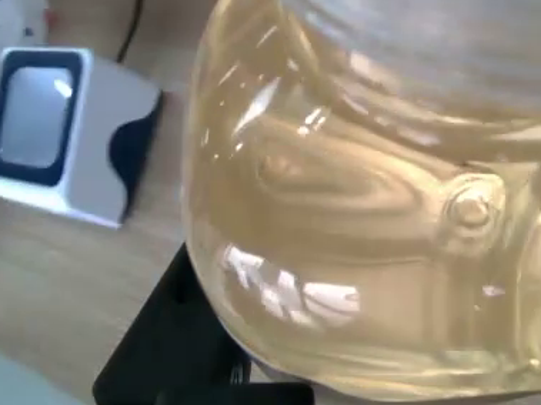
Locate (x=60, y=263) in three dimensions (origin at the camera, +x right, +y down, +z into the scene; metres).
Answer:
(-0.154, 0.045, 0.377)

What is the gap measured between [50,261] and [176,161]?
0.13 meters

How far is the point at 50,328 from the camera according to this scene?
36.3 centimetres

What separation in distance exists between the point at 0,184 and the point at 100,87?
0.10 meters

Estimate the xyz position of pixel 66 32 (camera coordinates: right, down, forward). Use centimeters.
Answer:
(-18.6, -15.9, 45.8)

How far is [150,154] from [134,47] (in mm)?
108

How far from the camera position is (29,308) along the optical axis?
38.0cm

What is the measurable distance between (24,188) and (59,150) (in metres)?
0.04

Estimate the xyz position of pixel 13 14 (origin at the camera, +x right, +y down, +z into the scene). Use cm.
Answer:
(-20.2, -15.1, 40.0)

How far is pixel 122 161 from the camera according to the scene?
13.13 inches

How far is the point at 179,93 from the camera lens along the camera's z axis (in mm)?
362

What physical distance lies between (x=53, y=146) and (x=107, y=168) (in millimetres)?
34

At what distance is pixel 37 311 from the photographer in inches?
14.74

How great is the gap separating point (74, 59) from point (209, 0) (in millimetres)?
120

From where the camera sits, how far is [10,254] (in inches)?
16.01

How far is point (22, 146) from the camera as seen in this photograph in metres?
0.34

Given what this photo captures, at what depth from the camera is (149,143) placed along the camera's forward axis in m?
0.35

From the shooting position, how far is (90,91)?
1.021 ft
